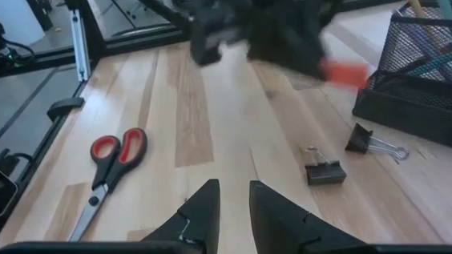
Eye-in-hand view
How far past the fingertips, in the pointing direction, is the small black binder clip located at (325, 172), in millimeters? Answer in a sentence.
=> Moving straight along its axis, the tool tip reaches the level of the small black binder clip located at (325, 172) after 129 mm.
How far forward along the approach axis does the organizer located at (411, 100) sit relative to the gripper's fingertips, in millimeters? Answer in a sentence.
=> The axial distance from the jaws to the organizer located at (411, 100) is 167 mm.
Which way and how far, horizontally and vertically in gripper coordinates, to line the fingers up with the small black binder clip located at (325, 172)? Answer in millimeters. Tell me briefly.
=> The gripper should go 101 mm right and 58 mm down.
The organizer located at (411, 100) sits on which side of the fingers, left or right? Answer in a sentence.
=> Relative to the end effector, the organizer located at (411, 100) falls on the right.
